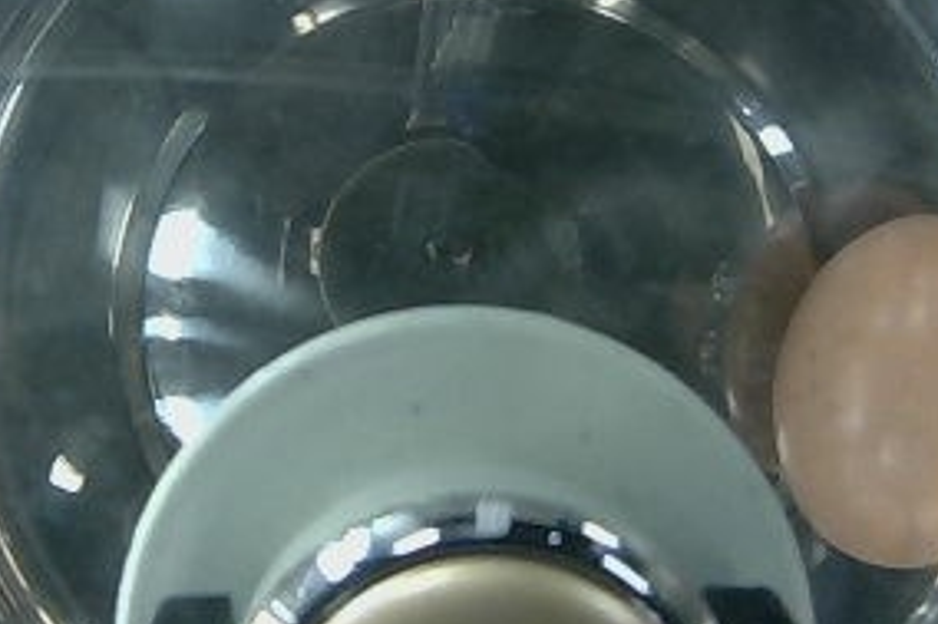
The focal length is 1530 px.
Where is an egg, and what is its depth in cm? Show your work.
Location: (916, 348)
Edges: (911, 216), (911, 566)
Apparent size = 566 - 216 = 350 px
True size: about 5.7 cm
Depth = focal length * true size / apparent size = 1530 * 5.7 / 350 = 24.9 cm
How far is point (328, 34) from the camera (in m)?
0.27
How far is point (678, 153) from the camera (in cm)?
27.7
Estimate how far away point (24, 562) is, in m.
0.27
